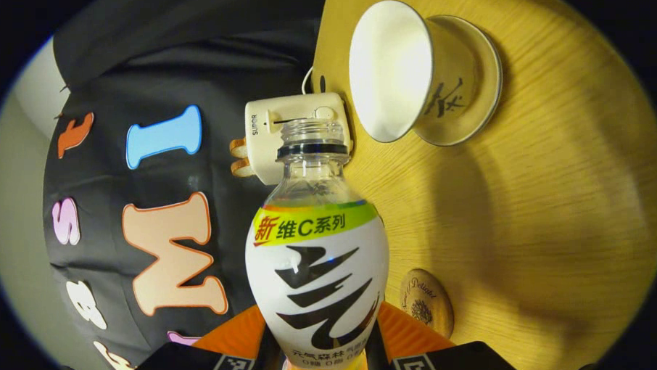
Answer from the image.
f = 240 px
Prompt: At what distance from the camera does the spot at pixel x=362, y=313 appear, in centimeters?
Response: Approximately 7.6 centimeters.

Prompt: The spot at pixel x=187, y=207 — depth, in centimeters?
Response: About 62.0 centimeters.

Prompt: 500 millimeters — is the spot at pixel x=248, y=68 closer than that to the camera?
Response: No.

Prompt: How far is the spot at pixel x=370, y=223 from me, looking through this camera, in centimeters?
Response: The depth is 8.4 centimeters.

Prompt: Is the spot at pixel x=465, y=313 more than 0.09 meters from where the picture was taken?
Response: Yes.

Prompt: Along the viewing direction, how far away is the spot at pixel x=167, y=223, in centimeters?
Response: About 59.7 centimeters from the camera.

